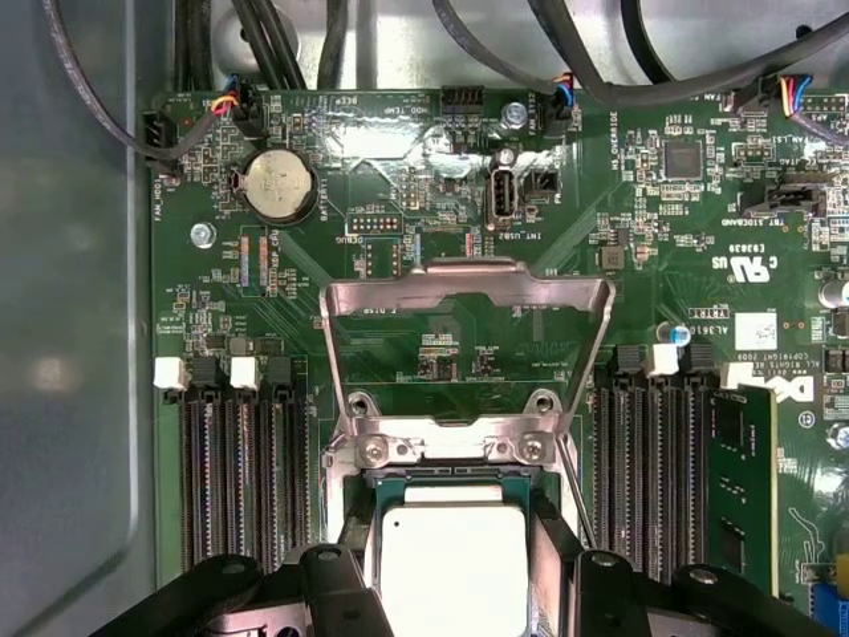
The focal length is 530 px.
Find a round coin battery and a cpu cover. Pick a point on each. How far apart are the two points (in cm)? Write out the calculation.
Round coin battery: at (280, 182), depth ≈ 15.3 cm
Cpu cover: at (458, 275), depth ≈ 10.8 cm
Gap across the image ≈ 5.8 cm
Depth gap = 15.3 - 10.8 = 4.5 cm
Distance = √(gap across the image² + depth gap²) = √(5.8² + 4.5²) = 7.3 cm
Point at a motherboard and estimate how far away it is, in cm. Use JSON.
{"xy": [438, 173], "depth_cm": 15.9}
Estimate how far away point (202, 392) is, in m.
0.146
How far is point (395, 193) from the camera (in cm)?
15.9
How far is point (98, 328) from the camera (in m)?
0.136
